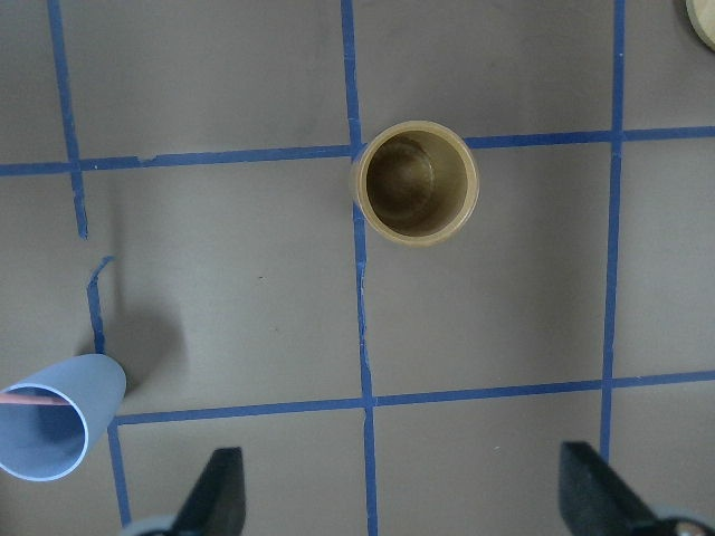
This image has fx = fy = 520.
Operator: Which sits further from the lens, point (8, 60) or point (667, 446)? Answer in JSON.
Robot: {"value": "point (667, 446)"}
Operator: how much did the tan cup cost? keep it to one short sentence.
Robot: the photo can't tell me what the tan cup cost.
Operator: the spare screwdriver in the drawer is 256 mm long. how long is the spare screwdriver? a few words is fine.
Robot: 256 mm
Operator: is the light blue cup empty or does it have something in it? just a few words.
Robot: something pink in it
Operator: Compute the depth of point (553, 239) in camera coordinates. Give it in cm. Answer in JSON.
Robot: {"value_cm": 48.1}
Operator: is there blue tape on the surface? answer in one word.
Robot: yes
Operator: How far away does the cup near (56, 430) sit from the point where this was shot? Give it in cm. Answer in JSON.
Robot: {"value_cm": 43.8}
